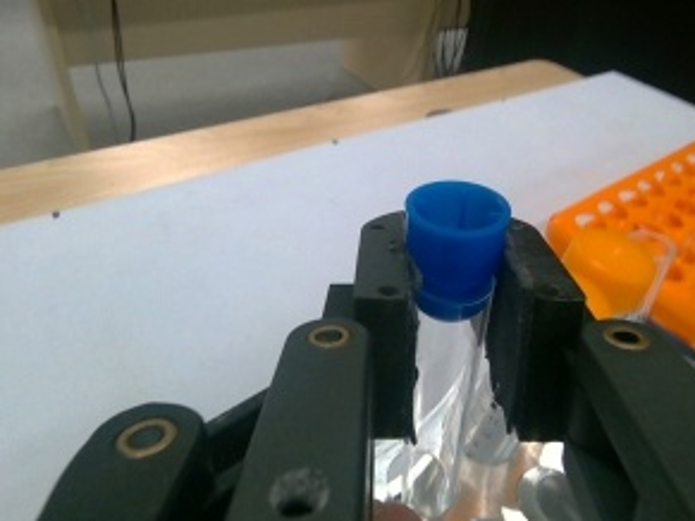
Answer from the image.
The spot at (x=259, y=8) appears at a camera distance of 59.6in.
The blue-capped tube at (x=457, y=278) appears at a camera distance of 3.7in.
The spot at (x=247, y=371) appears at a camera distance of 9.6in.
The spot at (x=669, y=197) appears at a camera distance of 11.5in.
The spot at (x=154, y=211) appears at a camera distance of 13.2in.
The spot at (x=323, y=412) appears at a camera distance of 2.4in.
